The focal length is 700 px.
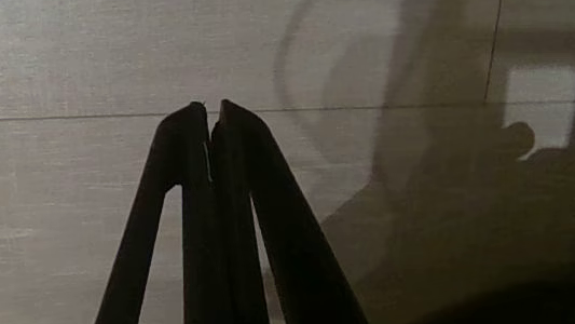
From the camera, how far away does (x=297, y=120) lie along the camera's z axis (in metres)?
0.46

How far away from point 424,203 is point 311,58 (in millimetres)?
131

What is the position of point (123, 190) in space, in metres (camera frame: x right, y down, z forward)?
(-0.109, 0.019, 0.460)

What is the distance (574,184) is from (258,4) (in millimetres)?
245

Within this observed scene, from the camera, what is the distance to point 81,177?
0.45 metres

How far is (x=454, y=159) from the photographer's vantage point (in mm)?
490

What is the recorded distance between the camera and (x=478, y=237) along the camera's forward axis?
1.696 feet

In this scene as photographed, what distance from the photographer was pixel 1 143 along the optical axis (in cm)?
43.5

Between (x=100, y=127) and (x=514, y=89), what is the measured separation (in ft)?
0.86

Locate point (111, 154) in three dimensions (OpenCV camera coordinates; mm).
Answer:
(-115, -5, 450)

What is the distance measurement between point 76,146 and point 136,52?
75mm

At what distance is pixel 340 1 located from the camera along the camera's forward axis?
1.425ft

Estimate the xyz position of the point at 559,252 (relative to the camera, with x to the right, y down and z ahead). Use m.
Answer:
(0.183, 0.062, 0.530)

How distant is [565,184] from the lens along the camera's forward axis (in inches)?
20.04

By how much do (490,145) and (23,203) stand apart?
0.31 metres

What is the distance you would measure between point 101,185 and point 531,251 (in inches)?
11.78

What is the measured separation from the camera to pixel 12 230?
46.2 centimetres

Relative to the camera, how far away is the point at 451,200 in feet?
1.65
